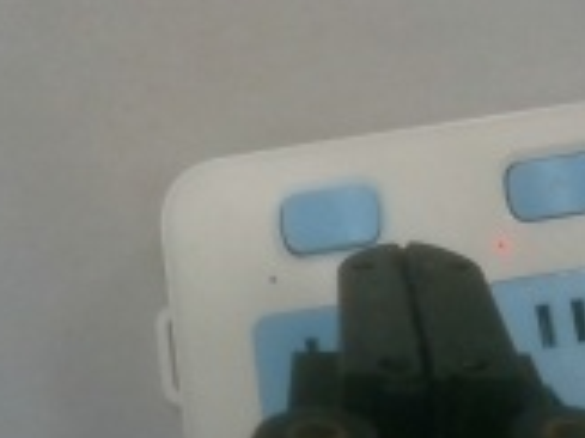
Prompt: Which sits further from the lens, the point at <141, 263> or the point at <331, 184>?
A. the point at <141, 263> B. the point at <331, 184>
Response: A

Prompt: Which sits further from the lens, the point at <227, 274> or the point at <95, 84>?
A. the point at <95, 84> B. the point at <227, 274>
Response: A

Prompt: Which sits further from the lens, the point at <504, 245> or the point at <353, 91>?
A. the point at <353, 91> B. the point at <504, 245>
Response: A

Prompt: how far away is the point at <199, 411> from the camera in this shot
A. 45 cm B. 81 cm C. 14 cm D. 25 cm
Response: C

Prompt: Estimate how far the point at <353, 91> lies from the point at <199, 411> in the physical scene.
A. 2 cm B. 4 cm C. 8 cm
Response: C

